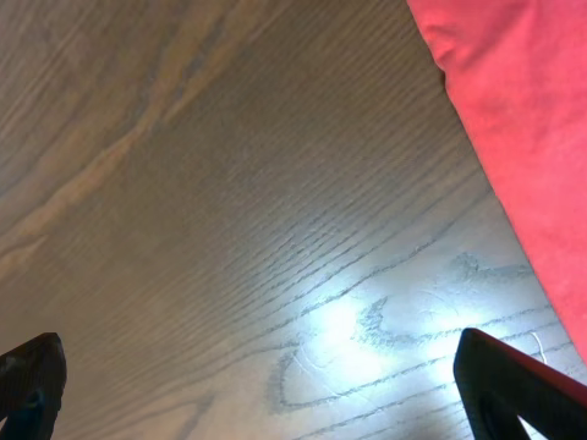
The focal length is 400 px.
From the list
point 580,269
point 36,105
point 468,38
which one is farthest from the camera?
point 36,105

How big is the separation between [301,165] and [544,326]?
17.8 centimetres

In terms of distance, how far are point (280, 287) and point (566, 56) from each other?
20.6 cm

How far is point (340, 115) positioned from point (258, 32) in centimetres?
6.9

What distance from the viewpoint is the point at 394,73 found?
229 mm

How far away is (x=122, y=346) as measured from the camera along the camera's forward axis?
1.031ft

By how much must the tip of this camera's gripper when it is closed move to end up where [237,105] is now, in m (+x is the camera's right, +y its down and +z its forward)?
(-0.026, -0.106, 0.152)

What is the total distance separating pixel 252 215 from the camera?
26.6cm

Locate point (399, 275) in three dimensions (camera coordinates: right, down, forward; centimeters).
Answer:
(6.7, 3.6, 26.1)

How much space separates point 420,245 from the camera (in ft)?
0.832

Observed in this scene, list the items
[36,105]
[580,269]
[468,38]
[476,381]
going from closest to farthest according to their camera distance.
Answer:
[476,381] → [468,38] → [580,269] → [36,105]

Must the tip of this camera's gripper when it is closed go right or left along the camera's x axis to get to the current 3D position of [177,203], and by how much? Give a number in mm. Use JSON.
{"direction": "left", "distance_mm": 72}

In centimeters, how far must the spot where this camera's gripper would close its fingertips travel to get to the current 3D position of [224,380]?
23.5

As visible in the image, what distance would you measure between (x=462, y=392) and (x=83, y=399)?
13.90 inches

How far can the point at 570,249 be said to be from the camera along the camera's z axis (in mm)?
237

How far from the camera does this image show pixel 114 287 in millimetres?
300

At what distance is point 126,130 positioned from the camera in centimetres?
26.3

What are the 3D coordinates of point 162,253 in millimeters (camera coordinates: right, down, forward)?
(-97, 25, 285)

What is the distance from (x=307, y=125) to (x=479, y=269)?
137 millimetres

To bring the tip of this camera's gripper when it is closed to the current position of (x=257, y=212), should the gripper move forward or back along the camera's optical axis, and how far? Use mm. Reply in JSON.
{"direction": "forward", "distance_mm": 170}

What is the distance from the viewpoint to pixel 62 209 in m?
0.288

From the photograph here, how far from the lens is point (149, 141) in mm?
262

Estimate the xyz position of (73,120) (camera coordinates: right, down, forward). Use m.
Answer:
(-0.156, -0.071, 0.267)

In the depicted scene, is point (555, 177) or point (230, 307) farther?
point (230, 307)

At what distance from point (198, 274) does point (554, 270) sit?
0.224 m
